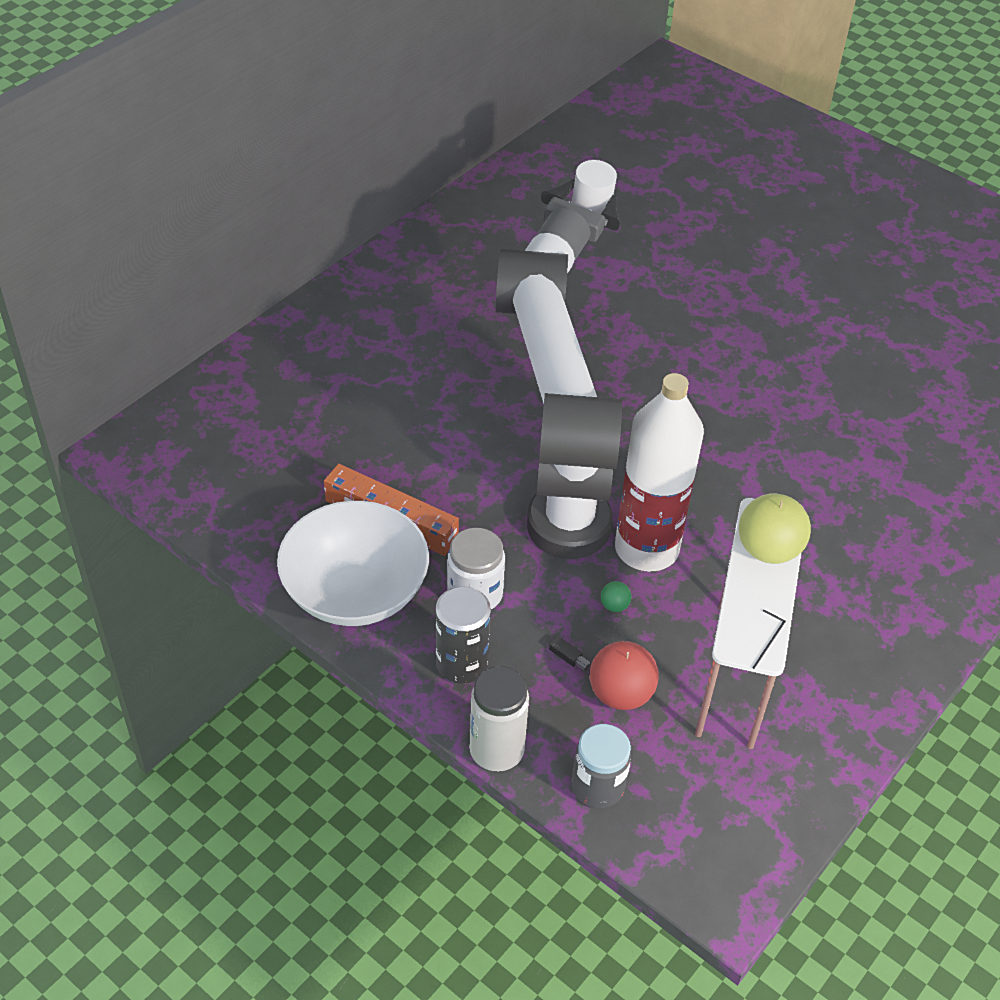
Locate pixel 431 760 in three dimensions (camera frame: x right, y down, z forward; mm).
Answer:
(-129, 491, 2734)

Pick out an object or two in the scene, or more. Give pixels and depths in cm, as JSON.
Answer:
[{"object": "bottle", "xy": [659, 478], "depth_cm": 179.8}, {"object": "box", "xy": [380, 493], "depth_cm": 195.4}]

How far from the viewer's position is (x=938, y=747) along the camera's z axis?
2.789m

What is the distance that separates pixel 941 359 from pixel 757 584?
73.2 centimetres

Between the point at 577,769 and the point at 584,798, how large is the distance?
46mm

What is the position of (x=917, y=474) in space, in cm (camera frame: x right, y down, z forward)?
(59.5, -3.6, 206.9)

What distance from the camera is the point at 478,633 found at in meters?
1.736

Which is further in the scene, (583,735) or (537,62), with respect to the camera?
(537,62)

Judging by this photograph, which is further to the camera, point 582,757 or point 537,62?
point 537,62

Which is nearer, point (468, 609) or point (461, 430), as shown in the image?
point (468, 609)

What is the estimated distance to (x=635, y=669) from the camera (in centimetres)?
174.6

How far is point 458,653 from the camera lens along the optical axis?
175.8cm

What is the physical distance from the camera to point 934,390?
2.181 meters

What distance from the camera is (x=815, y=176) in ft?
8.256

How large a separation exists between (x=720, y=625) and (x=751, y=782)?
22.2cm

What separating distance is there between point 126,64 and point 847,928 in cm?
183.7

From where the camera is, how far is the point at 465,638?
5.688ft

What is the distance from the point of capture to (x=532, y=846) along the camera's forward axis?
8.613 ft
